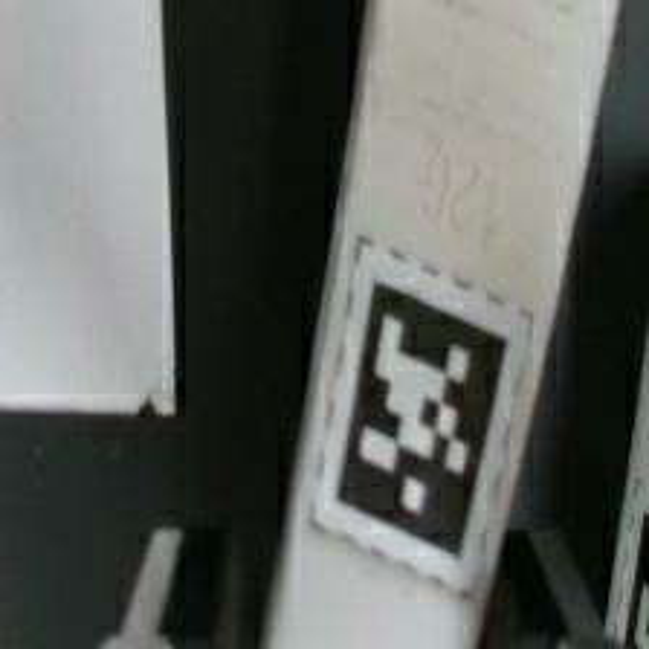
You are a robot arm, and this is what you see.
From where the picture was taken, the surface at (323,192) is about 4 inches away.
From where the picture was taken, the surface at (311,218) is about 4 inches away.
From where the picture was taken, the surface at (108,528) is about 4 inches away.
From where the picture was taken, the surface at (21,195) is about 4 inches away.
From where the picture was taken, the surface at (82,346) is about 4 inches away.
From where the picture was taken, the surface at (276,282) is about 4 inches away.
